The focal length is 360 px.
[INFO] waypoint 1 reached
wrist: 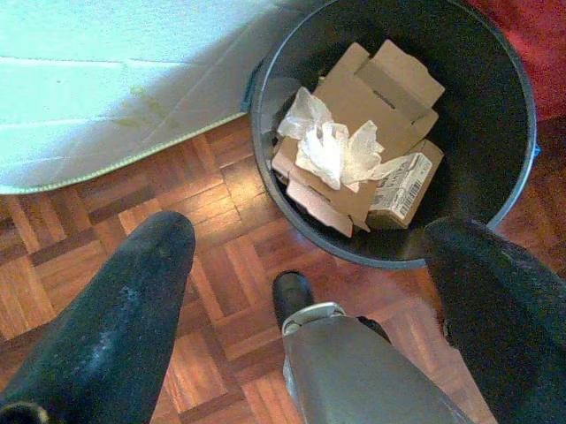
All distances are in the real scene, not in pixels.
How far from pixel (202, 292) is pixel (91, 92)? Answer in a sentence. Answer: The Euclidean distance from pixel (91, 92) to pixel (202, 292) measures 15.0 inches.
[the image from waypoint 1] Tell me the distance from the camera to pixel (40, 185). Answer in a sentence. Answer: The camera depth at pixel (40, 185) is 21.8 inches.
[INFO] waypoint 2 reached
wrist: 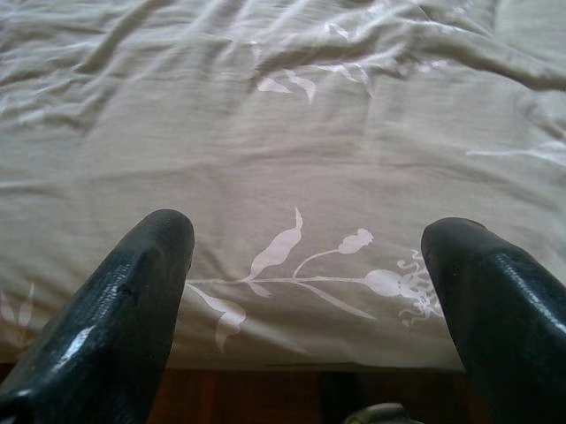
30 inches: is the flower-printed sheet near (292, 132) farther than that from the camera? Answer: Nope
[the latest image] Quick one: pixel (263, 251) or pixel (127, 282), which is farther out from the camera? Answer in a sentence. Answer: Given pixel (127, 282) and pixel (263, 251), the farther one from the lens is pixel (263, 251).
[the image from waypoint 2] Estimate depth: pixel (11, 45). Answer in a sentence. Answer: Pixel (11, 45) sits 15.7 inches from the camera.
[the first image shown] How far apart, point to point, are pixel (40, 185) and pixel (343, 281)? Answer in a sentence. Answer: Measured in 3D, the distance from pixel (40, 185) to pixel (343, 281) is 20.5 inches.
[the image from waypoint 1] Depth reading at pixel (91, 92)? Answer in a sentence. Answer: Pixel (91, 92) lies at roughly 14.0 inches from the camera.
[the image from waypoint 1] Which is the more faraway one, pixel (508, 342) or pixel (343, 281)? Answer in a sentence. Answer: Given pixel (508, 342) and pixel (343, 281), the farther one from the lens is pixel (343, 281).
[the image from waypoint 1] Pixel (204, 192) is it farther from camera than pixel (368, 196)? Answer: Yep
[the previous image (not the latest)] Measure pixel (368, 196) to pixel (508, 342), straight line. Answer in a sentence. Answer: The distance of pixel (368, 196) from pixel (508, 342) is about 17.6 inches.
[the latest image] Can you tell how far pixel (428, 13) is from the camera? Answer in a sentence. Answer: The z-distance from the camera to pixel (428, 13) is 14.5 inches.
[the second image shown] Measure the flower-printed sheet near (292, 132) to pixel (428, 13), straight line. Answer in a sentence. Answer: The distance separating the flower-printed sheet near (292, 132) and pixel (428, 13) is roughly 7.8 inches.
